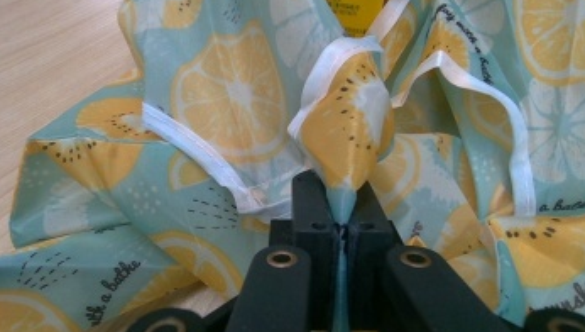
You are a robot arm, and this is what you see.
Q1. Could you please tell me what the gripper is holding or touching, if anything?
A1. Patterned fabric

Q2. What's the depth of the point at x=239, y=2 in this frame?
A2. Around 0.127 meters.

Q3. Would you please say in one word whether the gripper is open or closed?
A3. Closed

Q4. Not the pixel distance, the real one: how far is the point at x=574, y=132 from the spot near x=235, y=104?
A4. Around 0.125 meters.

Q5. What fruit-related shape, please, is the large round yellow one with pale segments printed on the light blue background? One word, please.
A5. Citrus

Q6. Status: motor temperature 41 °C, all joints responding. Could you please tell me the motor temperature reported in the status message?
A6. The reported motor temperature is 41 °C.

